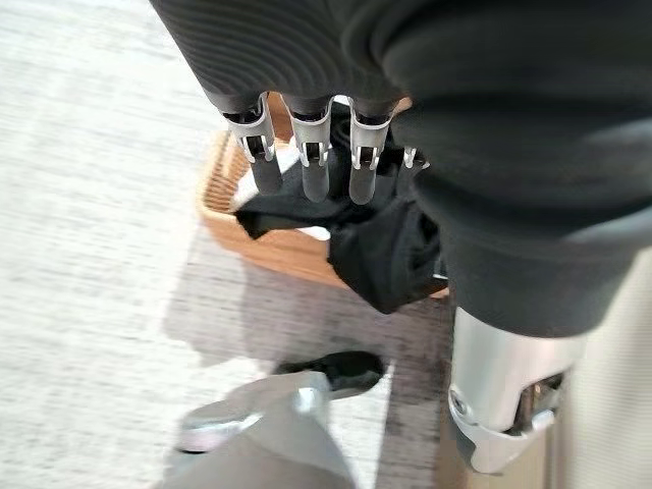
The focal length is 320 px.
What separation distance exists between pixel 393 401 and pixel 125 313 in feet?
1.565

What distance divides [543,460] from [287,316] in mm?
395

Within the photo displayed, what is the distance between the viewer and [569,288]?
0.186ft

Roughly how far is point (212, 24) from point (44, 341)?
638 millimetres

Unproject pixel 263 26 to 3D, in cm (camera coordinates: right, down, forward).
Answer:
(-1.4, -5.0, 6.7)

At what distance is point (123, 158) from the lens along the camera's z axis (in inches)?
24.46

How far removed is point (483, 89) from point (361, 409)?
0.557 meters

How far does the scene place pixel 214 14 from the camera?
0.067 m

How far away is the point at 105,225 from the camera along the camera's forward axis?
0.576 m

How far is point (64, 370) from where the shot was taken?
49.7cm

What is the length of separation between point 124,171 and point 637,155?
73.5cm

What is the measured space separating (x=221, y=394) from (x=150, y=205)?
0.369 meters

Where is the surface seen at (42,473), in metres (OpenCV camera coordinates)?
(-0.414, 0.306, 0.451)

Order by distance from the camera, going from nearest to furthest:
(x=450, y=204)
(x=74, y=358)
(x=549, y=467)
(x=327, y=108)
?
1. (x=450, y=204)
2. (x=327, y=108)
3. (x=549, y=467)
4. (x=74, y=358)

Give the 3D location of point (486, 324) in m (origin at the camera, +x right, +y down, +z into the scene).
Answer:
(0.034, 0.014, 0.069)

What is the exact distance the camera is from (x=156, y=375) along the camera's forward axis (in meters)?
0.510

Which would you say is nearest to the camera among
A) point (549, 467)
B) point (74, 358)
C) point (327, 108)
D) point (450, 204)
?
point (450, 204)

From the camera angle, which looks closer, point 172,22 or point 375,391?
point 172,22

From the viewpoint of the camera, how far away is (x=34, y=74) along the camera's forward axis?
2.144 feet

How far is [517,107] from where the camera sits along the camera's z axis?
1.77 inches

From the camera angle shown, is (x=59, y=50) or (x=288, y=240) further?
(x=59, y=50)

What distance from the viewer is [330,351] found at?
0.556m

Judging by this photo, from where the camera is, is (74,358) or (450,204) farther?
(74,358)
